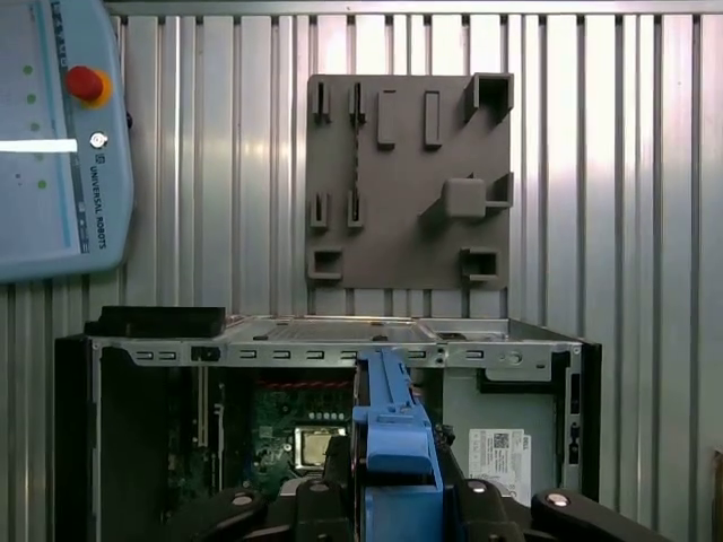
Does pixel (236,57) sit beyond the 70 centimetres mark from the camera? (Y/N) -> N.
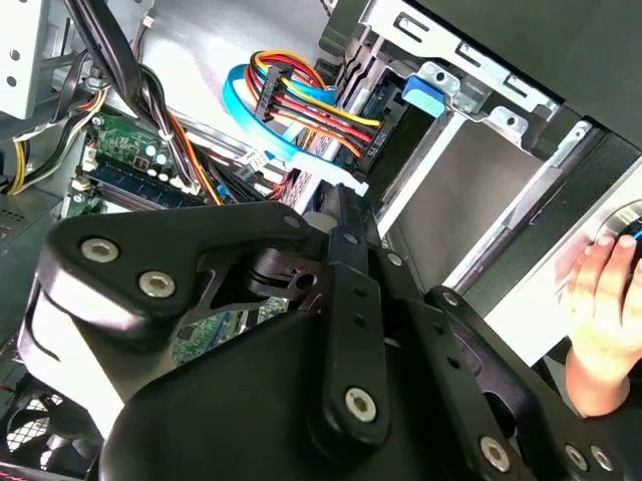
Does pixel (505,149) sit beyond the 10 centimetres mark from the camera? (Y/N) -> Y.
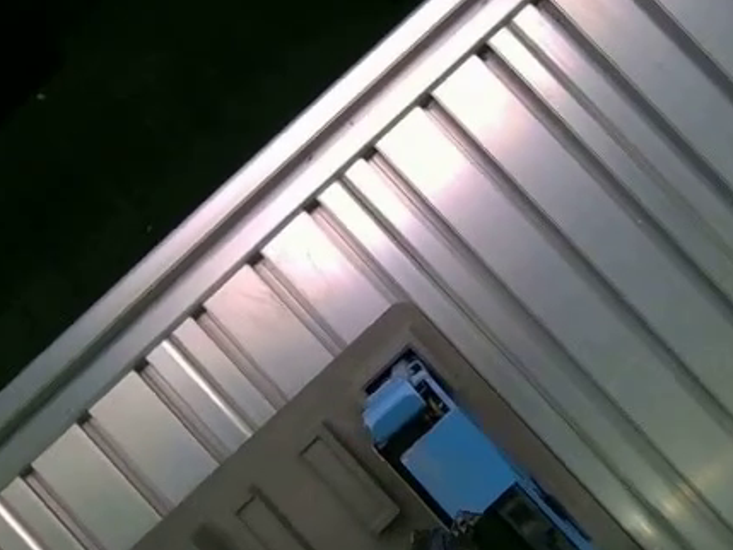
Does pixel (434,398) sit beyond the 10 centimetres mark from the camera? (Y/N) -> Y.
